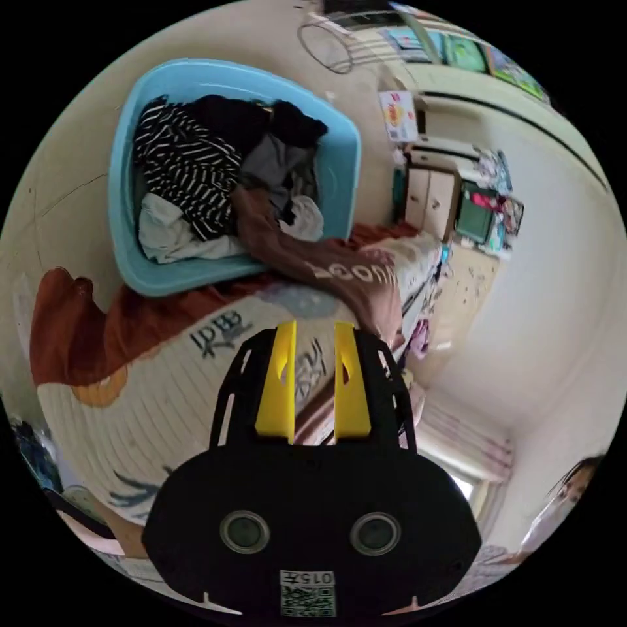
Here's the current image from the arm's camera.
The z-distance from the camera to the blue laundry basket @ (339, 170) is 46.3 cm.
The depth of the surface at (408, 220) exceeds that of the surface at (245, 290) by 104.6 cm.
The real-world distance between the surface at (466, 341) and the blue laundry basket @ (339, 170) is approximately 253.2 cm.
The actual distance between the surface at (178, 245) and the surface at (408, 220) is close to 171.5 cm.
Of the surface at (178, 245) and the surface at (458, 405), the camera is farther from the surface at (458, 405).
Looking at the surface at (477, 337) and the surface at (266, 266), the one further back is the surface at (477, 337).
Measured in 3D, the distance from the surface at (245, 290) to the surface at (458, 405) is 339.1 cm.
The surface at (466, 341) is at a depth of 193.7 cm.
